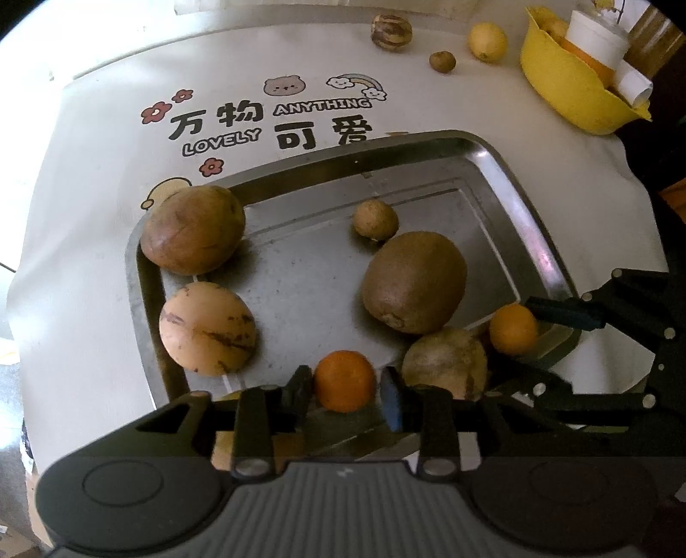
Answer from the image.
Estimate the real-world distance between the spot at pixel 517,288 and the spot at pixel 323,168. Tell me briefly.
approx 171 mm
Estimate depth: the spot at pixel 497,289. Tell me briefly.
Maybe 216 mm.
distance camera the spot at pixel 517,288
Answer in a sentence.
The depth is 218 mm.
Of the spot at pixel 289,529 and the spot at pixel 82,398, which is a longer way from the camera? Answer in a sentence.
The farther one is the spot at pixel 82,398.
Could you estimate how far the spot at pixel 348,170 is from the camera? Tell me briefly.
About 222 mm.
